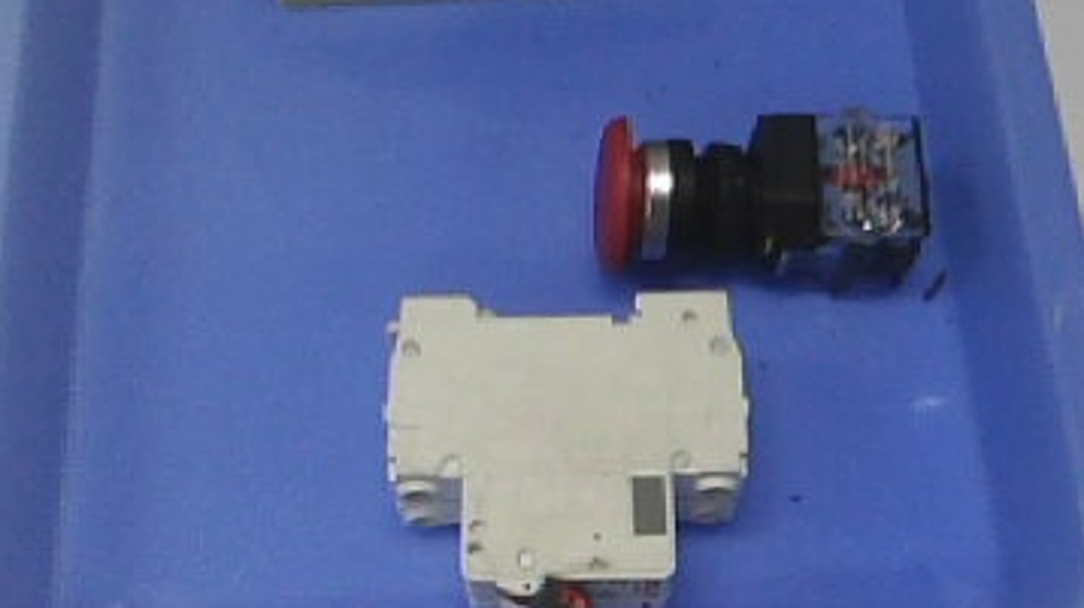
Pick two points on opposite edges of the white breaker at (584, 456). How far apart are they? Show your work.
Real size ~ 7.5 cm
Edges: (390, 461), (747, 453)
Size in the image = sqrt((747 - 390)**2 + (461 - 453)**2) = 357 px
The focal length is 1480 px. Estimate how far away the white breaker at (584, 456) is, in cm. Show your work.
Distance from the camera = focal length * real size / size in the image = 1480 * 7.5 / 357 = 31.1 cm
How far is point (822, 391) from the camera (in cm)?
35.3
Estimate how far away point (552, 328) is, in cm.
32.3
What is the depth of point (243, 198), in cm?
37.8
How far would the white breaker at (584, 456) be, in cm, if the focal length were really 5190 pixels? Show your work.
Distance from the camera = focal length * real size / size in the image = 5190 * 7.5 / 357 = 109.0 cm
